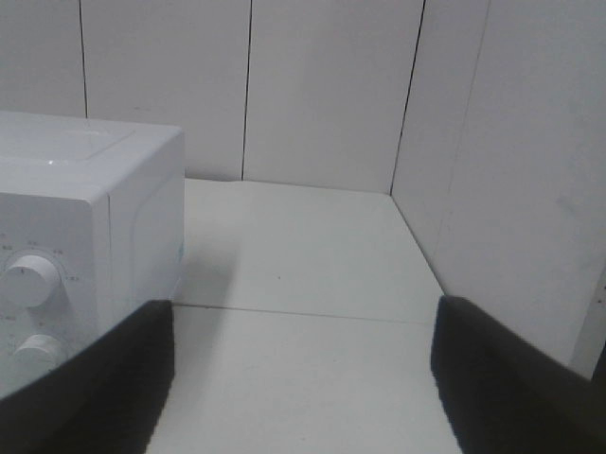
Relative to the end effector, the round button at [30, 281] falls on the left.
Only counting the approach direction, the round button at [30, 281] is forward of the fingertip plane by 21.7 cm.
